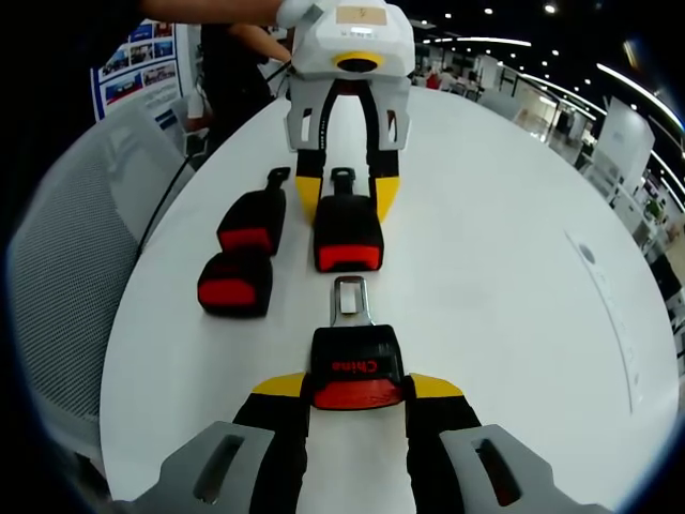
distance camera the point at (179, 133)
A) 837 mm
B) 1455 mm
B

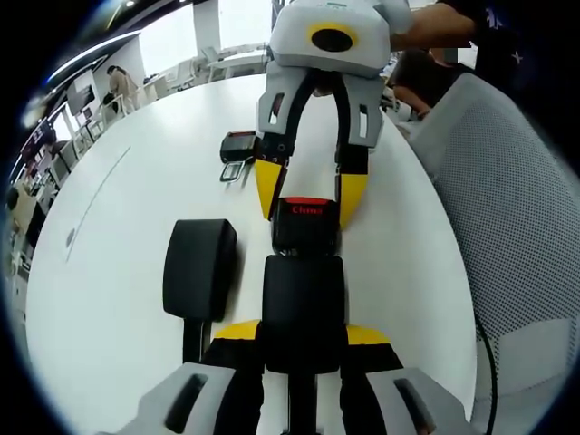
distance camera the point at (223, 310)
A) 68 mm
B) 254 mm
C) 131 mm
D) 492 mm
C

